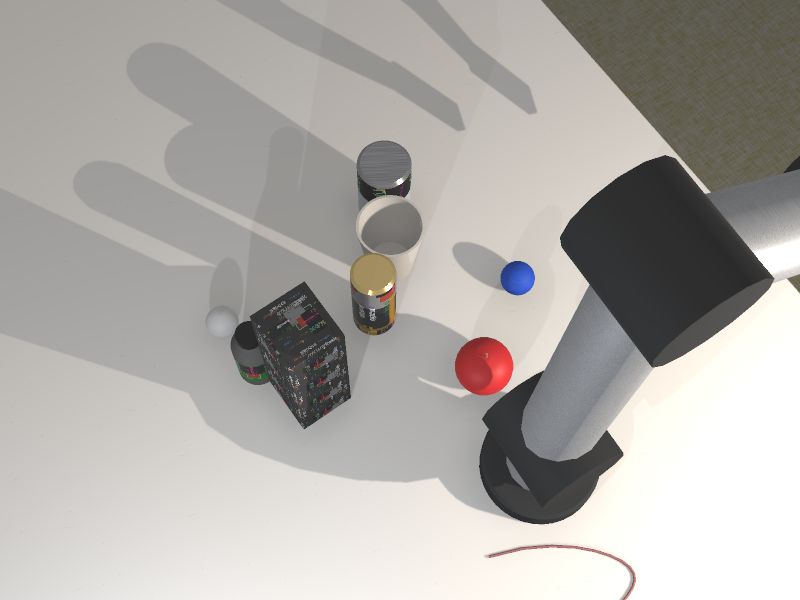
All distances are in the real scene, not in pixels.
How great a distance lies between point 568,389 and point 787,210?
25.1cm

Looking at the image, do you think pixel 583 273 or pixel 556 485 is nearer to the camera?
pixel 583 273

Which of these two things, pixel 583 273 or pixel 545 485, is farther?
pixel 545 485

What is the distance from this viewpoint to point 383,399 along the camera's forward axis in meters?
1.33

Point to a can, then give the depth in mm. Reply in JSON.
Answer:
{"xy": [383, 171], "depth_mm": 1309}

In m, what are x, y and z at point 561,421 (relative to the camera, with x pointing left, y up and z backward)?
(-0.151, -0.114, -1.029)

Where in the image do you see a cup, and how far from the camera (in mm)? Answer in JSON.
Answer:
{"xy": [391, 230], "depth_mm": 1381}

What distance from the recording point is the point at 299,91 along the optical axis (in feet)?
4.91

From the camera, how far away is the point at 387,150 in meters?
1.32

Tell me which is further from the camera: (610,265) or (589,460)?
(589,460)

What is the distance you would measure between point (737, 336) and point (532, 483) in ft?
1.26

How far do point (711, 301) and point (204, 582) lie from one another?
0.73 metres

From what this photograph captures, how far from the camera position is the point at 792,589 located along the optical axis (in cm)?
124.6

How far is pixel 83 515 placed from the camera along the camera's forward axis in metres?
1.27

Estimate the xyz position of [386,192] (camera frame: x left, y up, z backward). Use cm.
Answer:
(1.6, 12.8, -131.4)

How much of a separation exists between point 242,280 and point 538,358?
1.254 ft

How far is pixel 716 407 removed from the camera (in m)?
1.33

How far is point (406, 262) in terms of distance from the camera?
1.33 meters

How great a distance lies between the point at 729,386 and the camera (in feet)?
4.39
